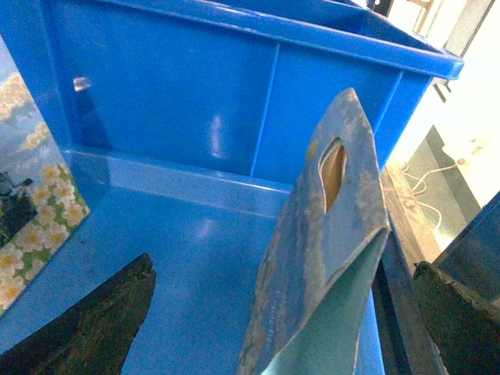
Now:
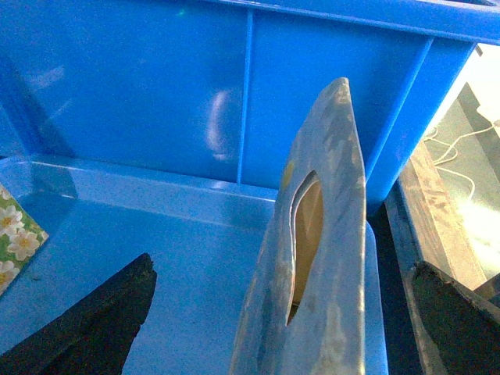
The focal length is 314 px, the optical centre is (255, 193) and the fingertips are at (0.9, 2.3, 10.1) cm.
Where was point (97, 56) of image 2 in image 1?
[141, 64]
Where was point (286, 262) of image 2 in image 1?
[318, 193]
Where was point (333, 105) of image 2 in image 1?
[347, 101]
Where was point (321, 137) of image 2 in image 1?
[340, 119]
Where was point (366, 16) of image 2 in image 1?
[359, 52]
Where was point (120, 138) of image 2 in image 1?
[154, 134]
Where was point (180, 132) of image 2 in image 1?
[206, 131]
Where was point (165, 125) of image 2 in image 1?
[195, 125]
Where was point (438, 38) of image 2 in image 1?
[407, 72]
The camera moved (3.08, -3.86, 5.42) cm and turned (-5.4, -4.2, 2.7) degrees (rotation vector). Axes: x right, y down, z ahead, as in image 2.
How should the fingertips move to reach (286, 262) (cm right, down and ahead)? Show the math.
Match in image 1: (318, 193)
Lens distortion: small
With the camera's turn undone = (318, 193) rotated by (5.4, 4.2, -2.7) degrees = (342, 159)
Disparity in y = 159 − 262 = -103 px
Pixels from centre = 159 − 193 = -34 px
Depth = (focal length × move down − pixels from centre × move ahead) ÷ disparity = (314 × (-3.86) − (-34) × 5.42) ÷ (-103) = (-1212.04 − (-184.28)) ÷ (-103) = -1027.76 ÷ (-103) = 10.0 cm
Right of the camera = (x − centre x) × depth ÷ focal length = (286 − 255) × 10.0 ÷ 314 = 1.0 cm
Down from the camera = (y − centre y) × depth ÷ focal length = (262 − 193) × 10.0 ÷ 314 = 2.2 cm
From the fingertips = (right, down, depth) − fingertips = (1.0, 2.2, 10.0) − (0.9, 2.3, 10.1) = (0.1, -0.1, -0.1) cm
Between the fingers? yes
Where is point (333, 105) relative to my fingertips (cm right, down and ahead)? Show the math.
Match in image 1: (347, 101)
Lens distortion: small
With the camera's turn undone = (347, 101) rotated by (5.4, 4.2, -2.7) degrees = (371, 60)
Disparity in y = 60 − 105 = -45 px
Pixels from centre = 60 − 193 = -133 px
Depth = (focal length × move down − pixels from centre × move ahead) ÷ disparity = (314 × (-3.86) − (-133) × 5.42) ÷ (-45) = (-1212.04 − (-720.86)) ÷ (-45) = -491.18 ÷ (-45) = 10.9 cm
Right of the camera = (x − centre x) × depth ÷ focal length = (333 − 255) × 10.9 ÷ 314 = 2.7 cm
Down from the camera = (y − centre y) × depth ÷ focal length = (105 − 193) × 10.9 ÷ 314 = -3.1 cm
From the fingertips = (right, down, depth) − fingertips = (2.7, -3.1, 10.9) − (0.9, 2.3, 10.1) = (1.8, -5.4, 0.8) cm
Between the fingers? no
